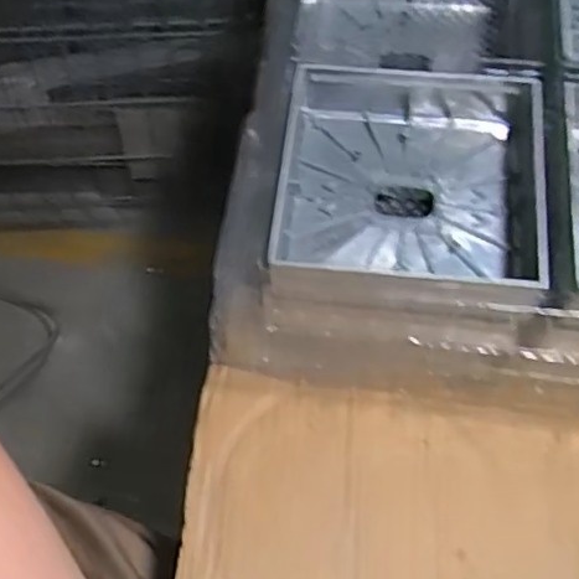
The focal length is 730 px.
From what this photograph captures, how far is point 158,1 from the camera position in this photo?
1197 millimetres

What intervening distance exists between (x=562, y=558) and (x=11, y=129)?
3.702 ft

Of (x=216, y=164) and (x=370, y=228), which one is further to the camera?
(x=216, y=164)

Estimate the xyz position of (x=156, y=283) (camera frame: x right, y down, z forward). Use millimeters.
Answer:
(-236, -10, 1298)

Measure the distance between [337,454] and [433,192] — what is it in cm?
16.0

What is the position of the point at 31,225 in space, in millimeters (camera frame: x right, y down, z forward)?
(-490, -121, 1393)

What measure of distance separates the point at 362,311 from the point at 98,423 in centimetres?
89.8

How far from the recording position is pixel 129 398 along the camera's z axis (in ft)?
3.964

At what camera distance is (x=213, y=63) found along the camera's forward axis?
1.102 m

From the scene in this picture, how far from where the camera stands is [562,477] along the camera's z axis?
1.365ft

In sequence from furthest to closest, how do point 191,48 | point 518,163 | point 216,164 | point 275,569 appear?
point 216,164, point 191,48, point 518,163, point 275,569

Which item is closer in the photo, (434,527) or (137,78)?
(434,527)

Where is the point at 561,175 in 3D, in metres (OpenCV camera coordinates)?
(0.140, -0.058, 0.384)

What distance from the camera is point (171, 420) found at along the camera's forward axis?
1.184 meters

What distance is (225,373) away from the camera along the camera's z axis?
1.478ft

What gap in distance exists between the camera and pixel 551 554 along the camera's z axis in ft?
1.294

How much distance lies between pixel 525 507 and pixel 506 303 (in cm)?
13.3

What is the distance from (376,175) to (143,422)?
2.820 ft

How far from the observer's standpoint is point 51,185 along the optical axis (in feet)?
4.521

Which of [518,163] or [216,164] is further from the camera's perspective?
[216,164]

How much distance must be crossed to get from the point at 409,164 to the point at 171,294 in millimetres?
890

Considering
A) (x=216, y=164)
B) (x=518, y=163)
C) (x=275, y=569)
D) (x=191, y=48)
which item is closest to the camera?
(x=275, y=569)

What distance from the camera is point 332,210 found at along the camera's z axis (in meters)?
0.418
